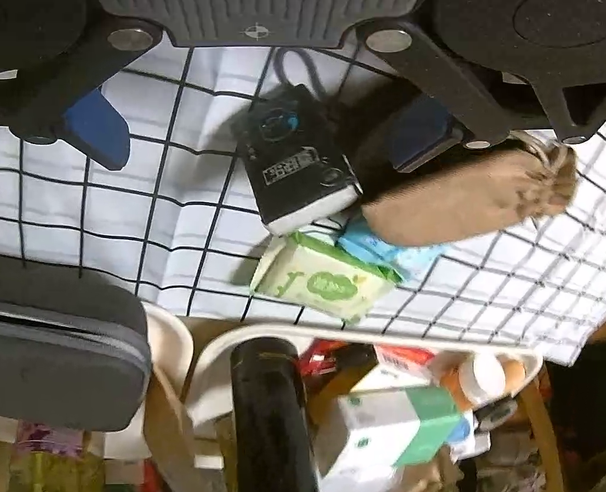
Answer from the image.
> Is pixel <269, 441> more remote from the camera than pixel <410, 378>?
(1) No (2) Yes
1
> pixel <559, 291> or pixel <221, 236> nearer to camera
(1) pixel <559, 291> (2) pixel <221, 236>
2
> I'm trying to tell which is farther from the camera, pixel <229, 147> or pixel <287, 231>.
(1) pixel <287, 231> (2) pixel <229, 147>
2
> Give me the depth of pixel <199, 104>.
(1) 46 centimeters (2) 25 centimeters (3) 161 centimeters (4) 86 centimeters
2
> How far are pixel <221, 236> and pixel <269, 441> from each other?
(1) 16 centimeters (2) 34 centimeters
1
